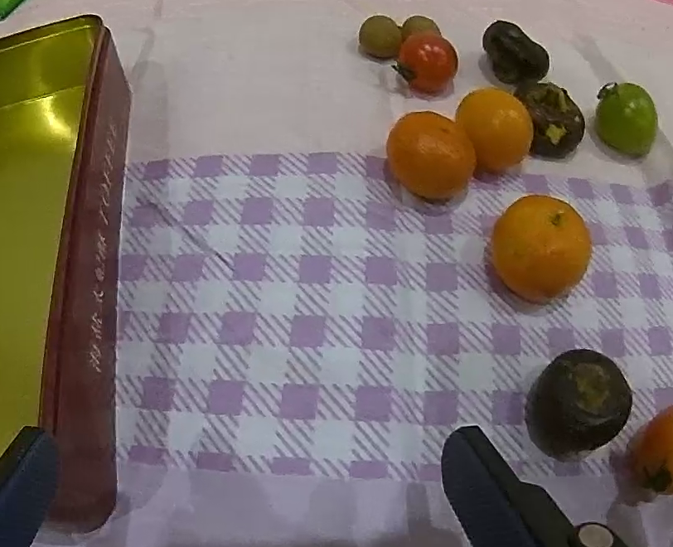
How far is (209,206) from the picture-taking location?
211mm

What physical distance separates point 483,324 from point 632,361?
0.228 feet

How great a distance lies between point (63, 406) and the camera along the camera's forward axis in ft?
0.41

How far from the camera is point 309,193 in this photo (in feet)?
0.71

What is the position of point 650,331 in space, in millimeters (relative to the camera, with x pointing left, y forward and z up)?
(-137, 190, -23)

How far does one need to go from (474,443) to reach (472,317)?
0.320 feet

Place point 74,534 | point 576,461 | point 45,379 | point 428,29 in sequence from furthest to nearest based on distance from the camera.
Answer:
point 428,29
point 576,461
point 74,534
point 45,379

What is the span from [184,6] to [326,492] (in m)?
0.30

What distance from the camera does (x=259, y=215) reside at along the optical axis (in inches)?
8.22

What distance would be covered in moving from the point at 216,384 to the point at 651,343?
0.18 meters

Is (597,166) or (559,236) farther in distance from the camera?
(597,166)

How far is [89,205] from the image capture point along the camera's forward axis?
0.17 m

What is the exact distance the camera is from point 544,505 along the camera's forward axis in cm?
7.9

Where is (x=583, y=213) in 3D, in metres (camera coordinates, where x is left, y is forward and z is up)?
(-0.117, 0.220, 0.028)

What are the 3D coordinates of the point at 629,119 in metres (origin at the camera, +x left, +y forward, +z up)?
(-0.152, 0.222, 0.078)

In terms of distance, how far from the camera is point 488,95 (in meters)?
0.21

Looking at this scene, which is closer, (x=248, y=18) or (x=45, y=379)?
(x=45, y=379)

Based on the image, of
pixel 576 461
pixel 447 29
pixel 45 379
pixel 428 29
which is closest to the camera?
pixel 45 379

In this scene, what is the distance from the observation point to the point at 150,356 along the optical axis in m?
0.18

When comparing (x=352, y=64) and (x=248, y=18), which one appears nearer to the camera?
(x=352, y=64)

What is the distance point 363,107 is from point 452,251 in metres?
0.09

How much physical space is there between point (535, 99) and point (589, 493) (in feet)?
0.57

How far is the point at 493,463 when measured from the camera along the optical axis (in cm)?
9.1
